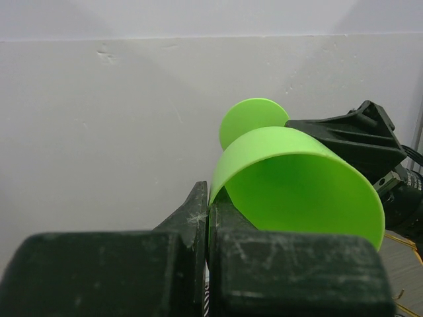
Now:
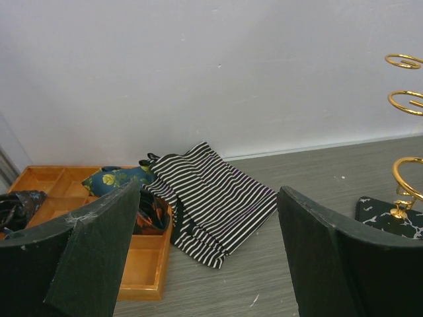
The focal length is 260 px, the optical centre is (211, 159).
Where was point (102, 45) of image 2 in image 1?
[88, 194]
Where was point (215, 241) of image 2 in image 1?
out of view
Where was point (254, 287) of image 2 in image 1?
out of view
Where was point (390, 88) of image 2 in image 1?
hidden
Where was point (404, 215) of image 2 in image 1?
out of view
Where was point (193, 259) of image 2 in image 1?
out of view
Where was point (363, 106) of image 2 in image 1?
hidden
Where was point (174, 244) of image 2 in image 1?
out of view
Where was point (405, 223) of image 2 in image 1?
out of view
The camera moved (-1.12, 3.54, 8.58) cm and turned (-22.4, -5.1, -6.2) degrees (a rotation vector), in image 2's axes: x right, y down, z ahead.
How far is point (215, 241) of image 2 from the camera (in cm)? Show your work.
Same point in image 1: out of view, so can't triangulate
Estimated depth: about 46.3 cm
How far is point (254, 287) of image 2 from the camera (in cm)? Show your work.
Same point in image 1: out of view, so can't triangulate
Estimated depth: about 42.2 cm
